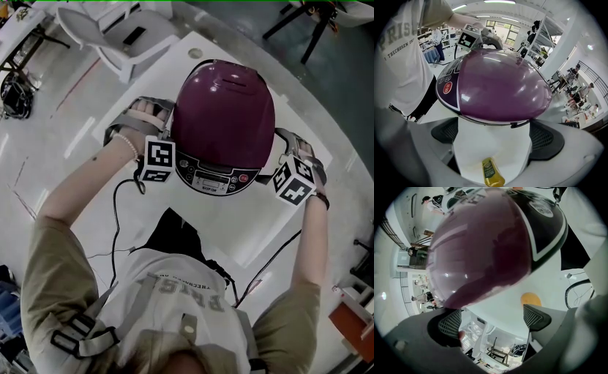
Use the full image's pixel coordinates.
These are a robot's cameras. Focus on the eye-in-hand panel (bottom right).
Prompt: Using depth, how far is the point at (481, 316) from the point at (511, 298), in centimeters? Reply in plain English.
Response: Around 24.8 centimeters.

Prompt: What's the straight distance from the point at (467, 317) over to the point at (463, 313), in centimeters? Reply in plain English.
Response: Approximately 13.0 centimeters.

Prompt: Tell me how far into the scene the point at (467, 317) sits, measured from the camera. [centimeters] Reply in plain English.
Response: Close to 100.3 centimeters.

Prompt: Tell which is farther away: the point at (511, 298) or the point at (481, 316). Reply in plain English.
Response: Farther: the point at (481, 316)

